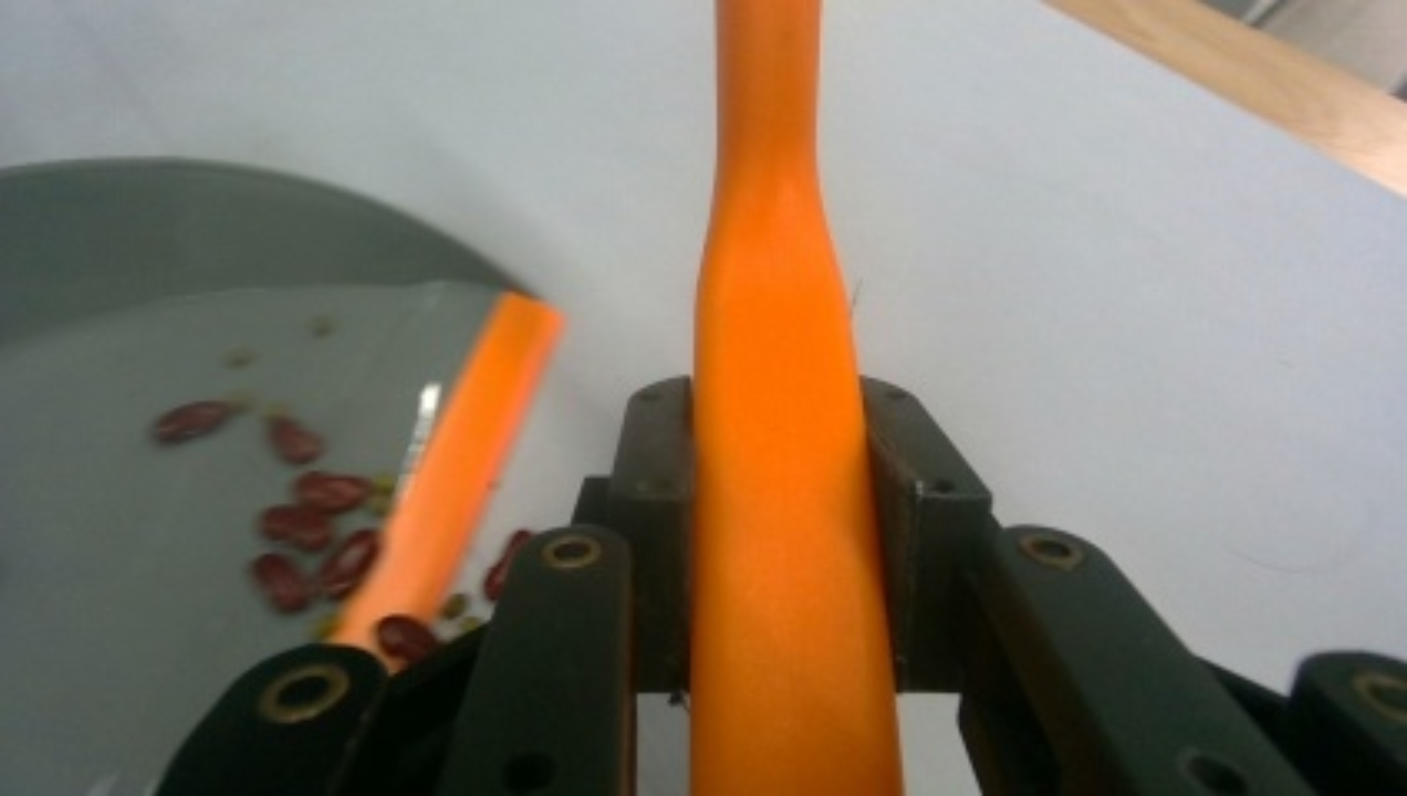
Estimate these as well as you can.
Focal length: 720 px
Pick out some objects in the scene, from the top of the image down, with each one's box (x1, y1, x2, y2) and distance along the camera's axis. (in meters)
1. orange plastic strip: [690, 0, 903, 796]; 0.091 m
2. gray plate: [0, 163, 508, 796]; 0.194 m
3. orange plastic strip: [332, 295, 564, 653]; 0.160 m
4. red kidney bean: [153, 401, 236, 444]; 0.176 m
5. red kidney bean: [265, 415, 325, 464]; 0.175 m
6. red kidney bean: [292, 471, 372, 514]; 0.168 m
7. red kidney bean: [259, 504, 335, 551]; 0.164 m
8. red kidney bean: [319, 527, 378, 600]; 0.161 m
9. red kidney bean: [252, 554, 312, 614]; 0.157 m
10. red kidney bean: [375, 614, 441, 663]; 0.149 m

